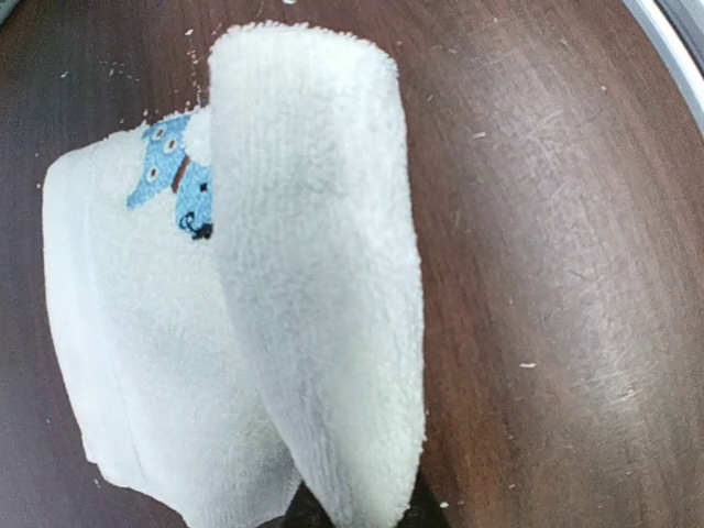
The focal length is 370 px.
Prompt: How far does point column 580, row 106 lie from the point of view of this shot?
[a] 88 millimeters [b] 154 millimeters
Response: a

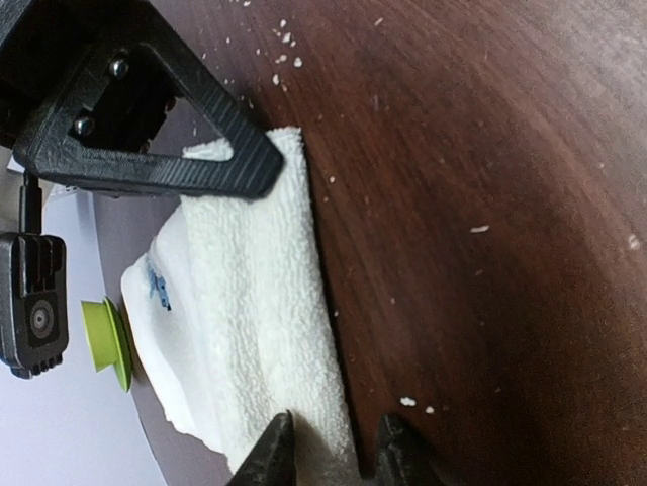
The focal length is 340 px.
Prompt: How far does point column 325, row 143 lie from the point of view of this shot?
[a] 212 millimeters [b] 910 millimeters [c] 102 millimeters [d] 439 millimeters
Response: c

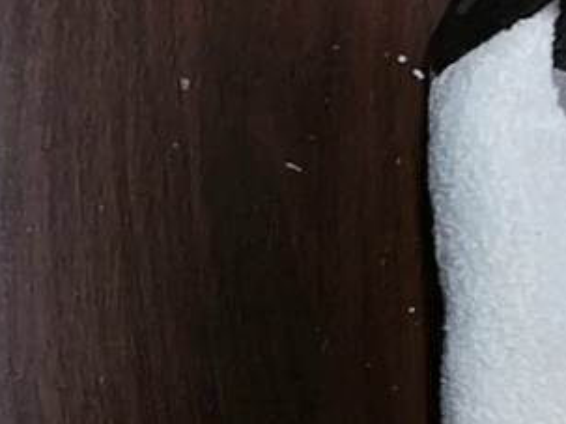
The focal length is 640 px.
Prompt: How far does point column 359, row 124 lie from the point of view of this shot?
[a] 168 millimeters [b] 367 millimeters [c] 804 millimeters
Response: a

